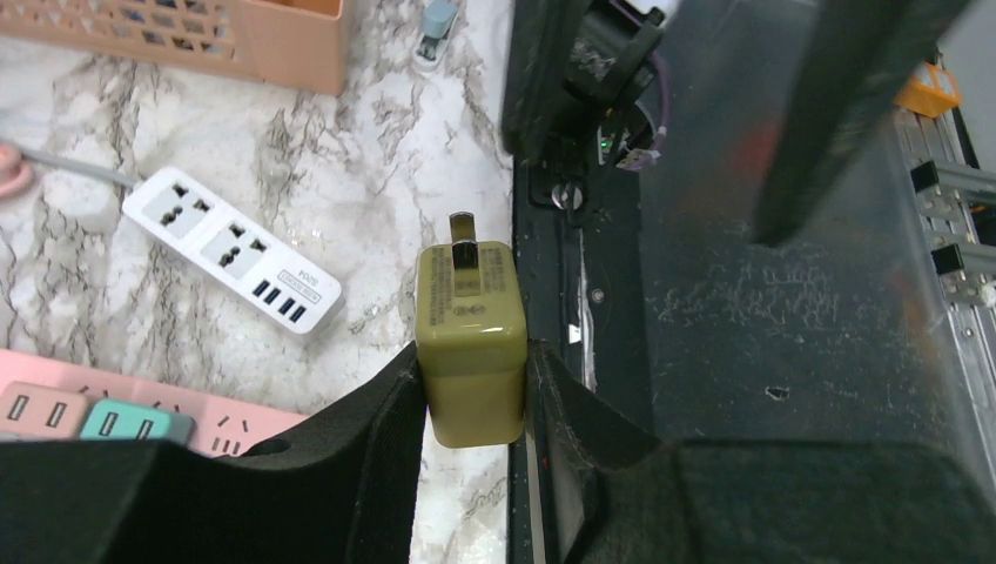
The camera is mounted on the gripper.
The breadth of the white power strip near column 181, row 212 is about 46 millimetres.
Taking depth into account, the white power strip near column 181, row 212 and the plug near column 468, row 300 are 324 millimetres apart.
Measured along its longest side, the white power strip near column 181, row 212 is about 160 millimetres.
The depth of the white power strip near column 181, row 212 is 358 millimetres.
